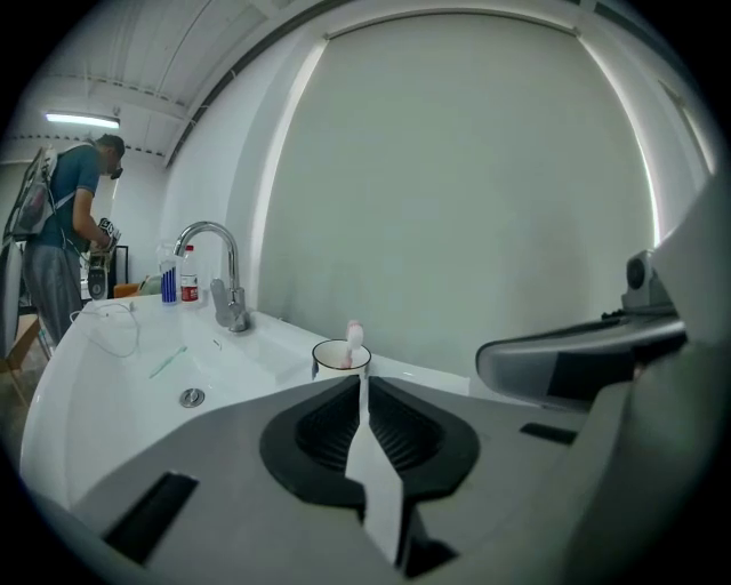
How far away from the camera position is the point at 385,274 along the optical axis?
1.539ft

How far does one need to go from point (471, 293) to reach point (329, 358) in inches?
14.58

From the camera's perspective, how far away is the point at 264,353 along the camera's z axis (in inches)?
12.13

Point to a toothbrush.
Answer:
[355,335]

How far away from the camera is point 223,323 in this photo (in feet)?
1.004

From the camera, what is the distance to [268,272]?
62.7 cm

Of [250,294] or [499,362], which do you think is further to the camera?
[250,294]

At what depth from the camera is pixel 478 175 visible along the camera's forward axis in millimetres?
357

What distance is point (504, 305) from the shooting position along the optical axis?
1.198 ft

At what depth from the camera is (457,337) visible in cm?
41.3

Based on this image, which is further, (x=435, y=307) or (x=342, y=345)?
(x=435, y=307)

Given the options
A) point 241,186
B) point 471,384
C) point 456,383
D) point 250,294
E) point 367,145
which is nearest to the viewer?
point 456,383

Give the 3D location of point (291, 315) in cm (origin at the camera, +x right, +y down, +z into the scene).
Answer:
(-26.9, 8.5, 59.8)

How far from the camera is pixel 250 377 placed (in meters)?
0.269

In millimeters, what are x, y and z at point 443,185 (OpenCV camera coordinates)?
(208, -286, 393)

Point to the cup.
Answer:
(340, 360)

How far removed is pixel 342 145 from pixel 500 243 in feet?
1.908

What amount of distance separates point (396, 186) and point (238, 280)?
0.487 metres

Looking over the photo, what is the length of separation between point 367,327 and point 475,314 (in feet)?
0.979
